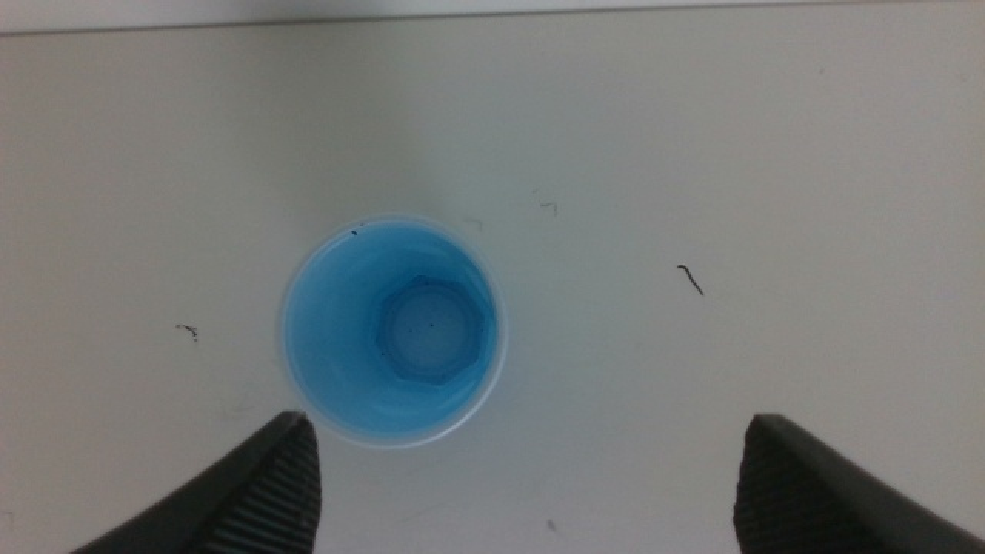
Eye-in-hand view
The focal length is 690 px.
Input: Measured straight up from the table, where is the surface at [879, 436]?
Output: Approx. 0.0 cm
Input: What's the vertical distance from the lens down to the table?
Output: Approx. 29.2 cm
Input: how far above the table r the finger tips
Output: Approx. 17.0 cm
